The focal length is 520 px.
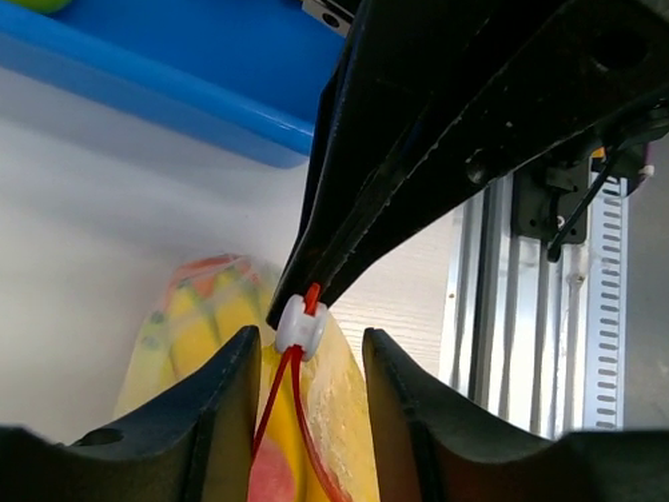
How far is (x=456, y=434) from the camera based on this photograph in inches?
3.01

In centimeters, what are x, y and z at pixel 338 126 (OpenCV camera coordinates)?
(0.1, -2.7, 11.5)

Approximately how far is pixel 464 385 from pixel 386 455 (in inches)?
12.97

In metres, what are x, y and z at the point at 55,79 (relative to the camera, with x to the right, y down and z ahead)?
(-0.195, -0.120, 0.362)

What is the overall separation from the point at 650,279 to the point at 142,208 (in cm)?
44.6

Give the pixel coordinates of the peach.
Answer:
(270, 491)

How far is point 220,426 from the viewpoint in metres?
0.088

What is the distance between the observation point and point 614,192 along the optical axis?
1.606 ft

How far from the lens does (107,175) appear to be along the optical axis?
0.383 m

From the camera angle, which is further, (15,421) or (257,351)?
(15,421)

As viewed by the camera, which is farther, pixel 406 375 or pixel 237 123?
pixel 237 123

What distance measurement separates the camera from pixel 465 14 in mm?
88

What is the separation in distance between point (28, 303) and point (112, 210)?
0.285ft

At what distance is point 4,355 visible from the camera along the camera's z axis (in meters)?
0.342

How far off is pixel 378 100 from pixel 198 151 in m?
0.320

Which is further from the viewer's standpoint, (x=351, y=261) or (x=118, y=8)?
(x=118, y=8)

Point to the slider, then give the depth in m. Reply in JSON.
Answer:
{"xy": [297, 329], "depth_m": 0.135}

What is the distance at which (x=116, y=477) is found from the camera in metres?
0.045

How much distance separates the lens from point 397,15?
9.4 cm
